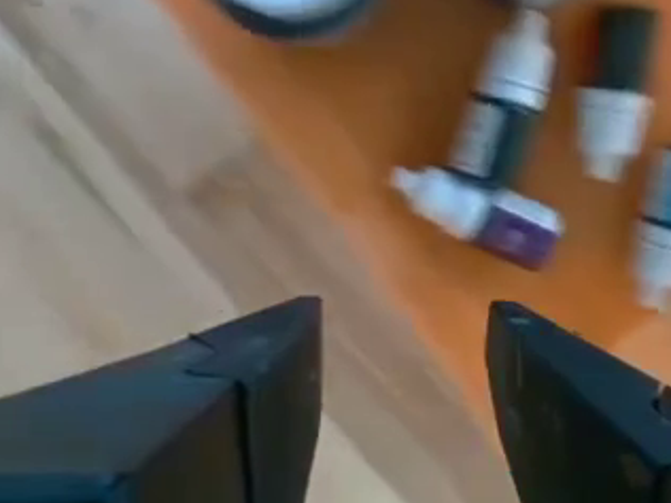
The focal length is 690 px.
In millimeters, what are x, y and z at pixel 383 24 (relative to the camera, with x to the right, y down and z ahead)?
(14, -65, 193)

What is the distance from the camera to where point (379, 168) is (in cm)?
20.5

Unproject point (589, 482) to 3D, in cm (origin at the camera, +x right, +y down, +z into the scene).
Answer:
(2.7, 2.4, 7.3)

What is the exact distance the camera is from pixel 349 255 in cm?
21.2

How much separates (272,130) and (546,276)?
3.73 inches

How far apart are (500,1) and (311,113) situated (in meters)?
0.06

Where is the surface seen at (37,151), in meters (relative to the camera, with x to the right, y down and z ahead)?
(-0.089, -0.030, 0.205)

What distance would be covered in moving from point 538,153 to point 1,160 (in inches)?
6.29

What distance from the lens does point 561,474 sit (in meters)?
0.08

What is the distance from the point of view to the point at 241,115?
0.20 m

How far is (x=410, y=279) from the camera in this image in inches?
8.41

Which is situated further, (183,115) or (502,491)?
(502,491)

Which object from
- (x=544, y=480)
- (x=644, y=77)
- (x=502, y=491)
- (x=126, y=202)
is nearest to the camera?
(x=544, y=480)

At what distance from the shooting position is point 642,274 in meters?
0.21

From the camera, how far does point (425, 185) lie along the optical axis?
0.635 feet

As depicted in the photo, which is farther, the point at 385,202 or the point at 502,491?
the point at 502,491

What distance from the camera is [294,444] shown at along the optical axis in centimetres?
8.2

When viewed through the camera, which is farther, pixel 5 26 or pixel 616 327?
pixel 616 327

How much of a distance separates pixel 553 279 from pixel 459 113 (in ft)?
0.19

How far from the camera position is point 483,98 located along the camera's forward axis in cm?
18.6

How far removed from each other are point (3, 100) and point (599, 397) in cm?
18.9

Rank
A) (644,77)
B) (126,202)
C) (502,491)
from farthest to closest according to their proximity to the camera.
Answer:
(502,491) → (126,202) → (644,77)
